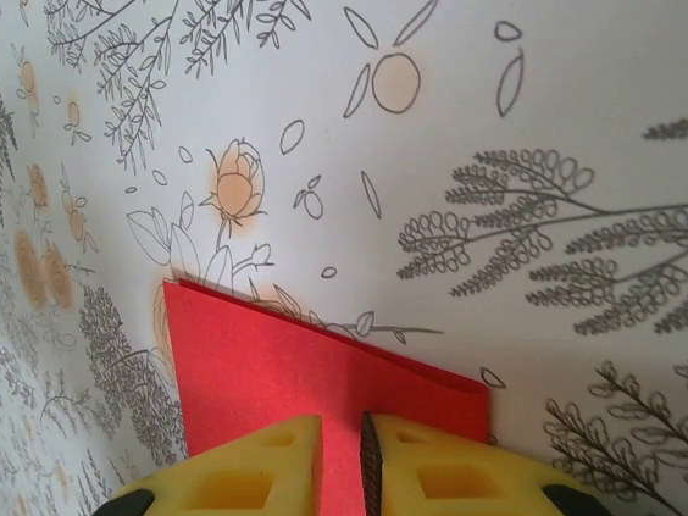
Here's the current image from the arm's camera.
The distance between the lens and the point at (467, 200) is 7.1 cm.
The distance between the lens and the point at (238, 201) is 10.8 cm.
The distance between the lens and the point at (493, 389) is 7.5 cm.
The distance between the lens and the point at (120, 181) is 14.7 cm.
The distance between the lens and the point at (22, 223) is 22.6 cm.
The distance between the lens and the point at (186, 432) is 15.0 cm.
